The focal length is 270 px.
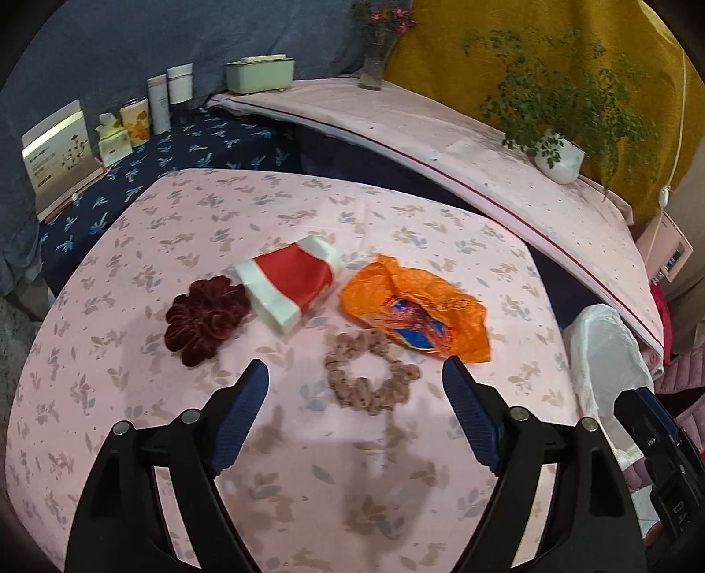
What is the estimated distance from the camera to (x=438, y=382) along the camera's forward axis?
0.224 m

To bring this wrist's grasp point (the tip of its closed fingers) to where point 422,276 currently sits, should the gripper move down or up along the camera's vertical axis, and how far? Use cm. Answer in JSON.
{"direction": "up", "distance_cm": 4.5}

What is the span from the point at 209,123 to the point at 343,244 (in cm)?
68.4

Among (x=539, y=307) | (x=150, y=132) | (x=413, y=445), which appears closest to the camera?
(x=413, y=445)

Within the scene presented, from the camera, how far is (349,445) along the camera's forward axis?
7.10 inches

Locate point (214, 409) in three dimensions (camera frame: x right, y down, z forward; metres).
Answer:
(-0.046, 0.041, 0.075)

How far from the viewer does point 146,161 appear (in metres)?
0.455

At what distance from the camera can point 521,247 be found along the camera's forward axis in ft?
1.285

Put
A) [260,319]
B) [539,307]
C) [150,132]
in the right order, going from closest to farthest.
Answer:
[260,319] → [539,307] → [150,132]

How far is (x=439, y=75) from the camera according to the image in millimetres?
819

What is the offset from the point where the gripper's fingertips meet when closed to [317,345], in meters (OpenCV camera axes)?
(-0.031, 0.017, 0.101)

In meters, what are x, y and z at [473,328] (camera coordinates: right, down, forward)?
(0.117, 0.041, 0.244)

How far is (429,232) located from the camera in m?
0.357

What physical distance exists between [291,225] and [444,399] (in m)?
0.256

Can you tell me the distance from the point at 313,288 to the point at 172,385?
0.502 feet

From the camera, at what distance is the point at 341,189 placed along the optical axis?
15.33 inches

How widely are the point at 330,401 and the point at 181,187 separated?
411 millimetres

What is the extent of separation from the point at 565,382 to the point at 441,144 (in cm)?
51.6

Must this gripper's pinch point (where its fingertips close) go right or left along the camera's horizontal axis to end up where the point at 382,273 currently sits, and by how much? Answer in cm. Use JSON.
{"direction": "right", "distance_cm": 2.9}

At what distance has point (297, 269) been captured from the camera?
0.243m

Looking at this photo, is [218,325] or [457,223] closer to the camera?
[218,325]

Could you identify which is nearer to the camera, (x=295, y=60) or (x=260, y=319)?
(x=260, y=319)

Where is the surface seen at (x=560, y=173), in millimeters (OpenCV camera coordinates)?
(594, -322, 557)

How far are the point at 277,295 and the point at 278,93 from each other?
2.540 ft

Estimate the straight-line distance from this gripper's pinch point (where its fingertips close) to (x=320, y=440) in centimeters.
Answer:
9.9

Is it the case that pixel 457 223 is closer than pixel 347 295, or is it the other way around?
pixel 347 295

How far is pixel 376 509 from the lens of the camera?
0.490 ft
